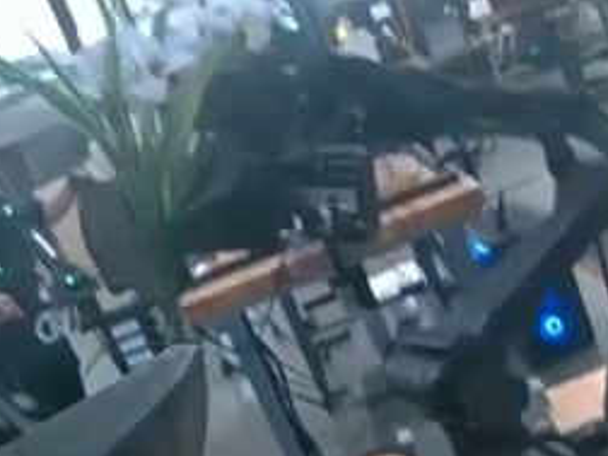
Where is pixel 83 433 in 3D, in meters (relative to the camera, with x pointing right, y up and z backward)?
(-0.022, -0.020, -0.078)

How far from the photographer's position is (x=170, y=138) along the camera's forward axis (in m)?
0.466

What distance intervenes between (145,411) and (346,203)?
38.1cm

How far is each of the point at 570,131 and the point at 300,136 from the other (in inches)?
10.77

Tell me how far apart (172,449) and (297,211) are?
37.9cm

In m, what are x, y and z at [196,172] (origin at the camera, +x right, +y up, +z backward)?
(-0.062, 0.032, -0.463)

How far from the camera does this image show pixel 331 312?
3232 millimetres

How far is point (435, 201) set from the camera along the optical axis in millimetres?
1804

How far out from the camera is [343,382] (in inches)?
105.00

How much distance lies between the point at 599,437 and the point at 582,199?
0.199m

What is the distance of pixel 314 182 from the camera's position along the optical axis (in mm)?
463

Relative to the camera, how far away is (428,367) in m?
0.578

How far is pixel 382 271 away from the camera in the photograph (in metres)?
2.950

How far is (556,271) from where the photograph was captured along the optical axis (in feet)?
2.067

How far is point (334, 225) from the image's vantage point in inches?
18.40

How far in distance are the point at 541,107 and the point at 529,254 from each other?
4.71 inches

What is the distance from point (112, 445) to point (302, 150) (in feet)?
1.309

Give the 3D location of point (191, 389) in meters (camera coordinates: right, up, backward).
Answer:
(-0.014, -0.020, -0.095)
